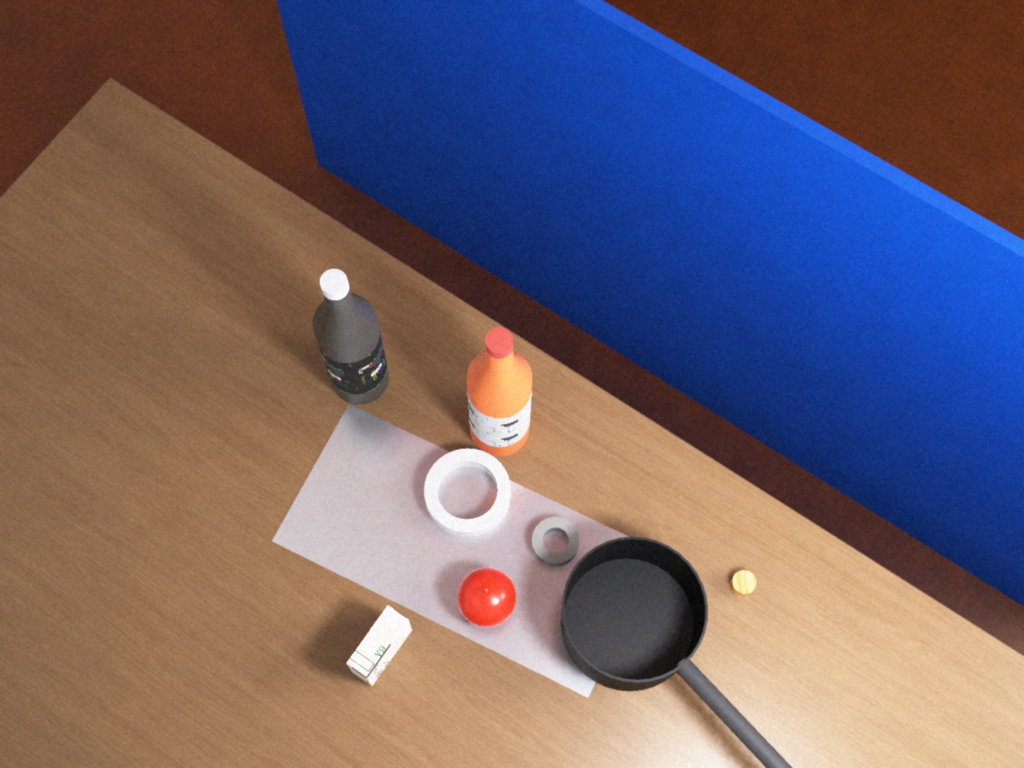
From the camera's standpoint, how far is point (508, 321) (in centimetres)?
264.6

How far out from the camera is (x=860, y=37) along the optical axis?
287.4 cm

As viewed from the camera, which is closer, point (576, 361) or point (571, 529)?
point (571, 529)

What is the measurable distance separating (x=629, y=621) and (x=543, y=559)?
5.08 inches

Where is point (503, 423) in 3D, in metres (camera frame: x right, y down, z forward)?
(-0.010, 0.047, 1.627)

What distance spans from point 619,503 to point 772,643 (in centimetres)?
25.3

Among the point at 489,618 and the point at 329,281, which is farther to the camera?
the point at 489,618

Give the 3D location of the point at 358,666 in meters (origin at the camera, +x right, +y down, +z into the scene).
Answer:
(-0.177, 0.326, 1.584)

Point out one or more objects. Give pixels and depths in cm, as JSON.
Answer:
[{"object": "bottle", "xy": [499, 396], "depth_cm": 156.1}]

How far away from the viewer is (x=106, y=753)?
5.314ft

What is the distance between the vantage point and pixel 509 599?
64.22 inches

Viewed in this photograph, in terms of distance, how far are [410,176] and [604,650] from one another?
115.2cm

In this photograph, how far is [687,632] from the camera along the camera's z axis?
167.0 centimetres

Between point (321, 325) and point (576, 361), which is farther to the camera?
point (576, 361)

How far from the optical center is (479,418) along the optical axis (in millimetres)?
1635

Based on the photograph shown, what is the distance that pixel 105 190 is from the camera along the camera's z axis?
1.877m

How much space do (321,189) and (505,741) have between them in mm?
1429

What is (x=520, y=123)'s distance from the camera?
2.091 m
